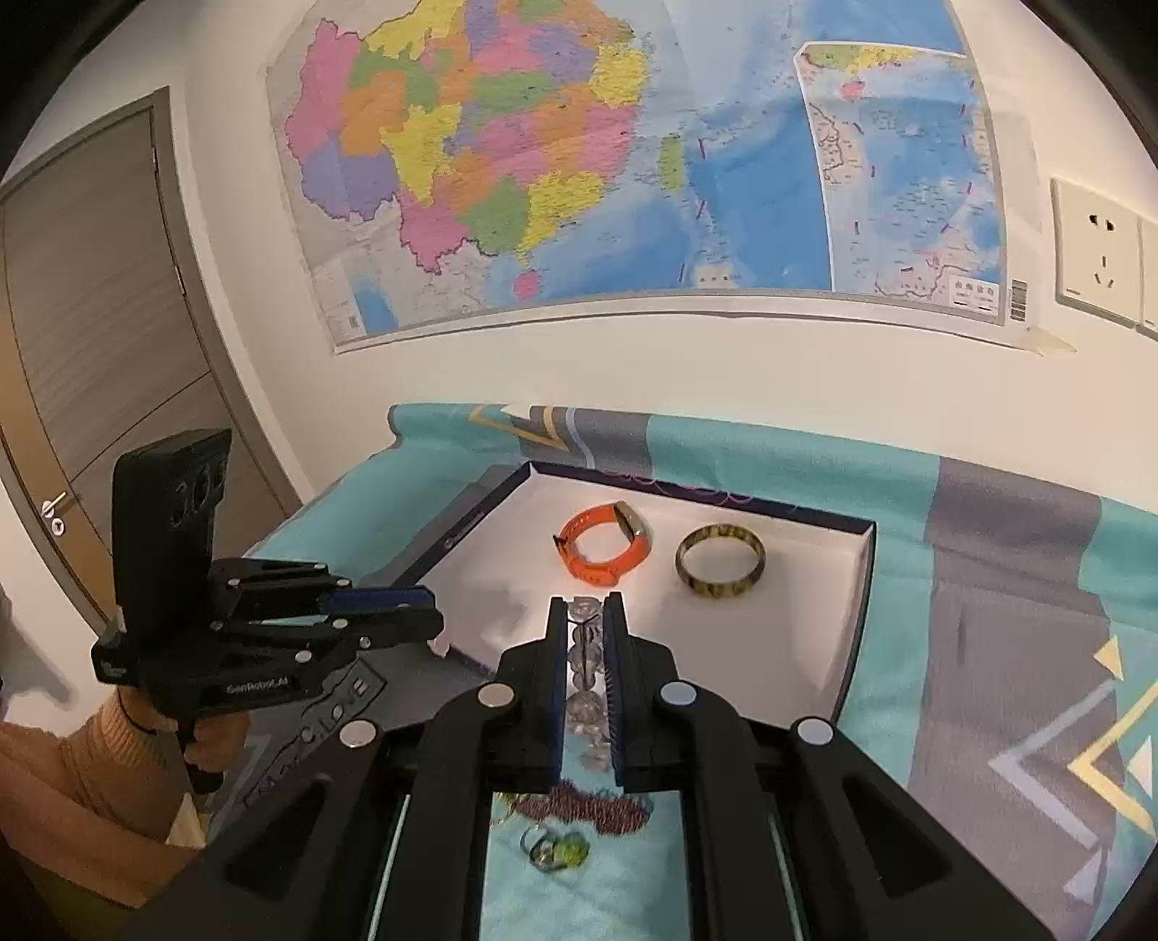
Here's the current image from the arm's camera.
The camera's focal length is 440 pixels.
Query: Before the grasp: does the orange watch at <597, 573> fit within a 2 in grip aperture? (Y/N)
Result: N
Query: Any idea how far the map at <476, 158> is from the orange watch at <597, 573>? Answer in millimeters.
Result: 399 mm
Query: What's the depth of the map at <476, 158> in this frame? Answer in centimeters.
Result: 32.7 cm
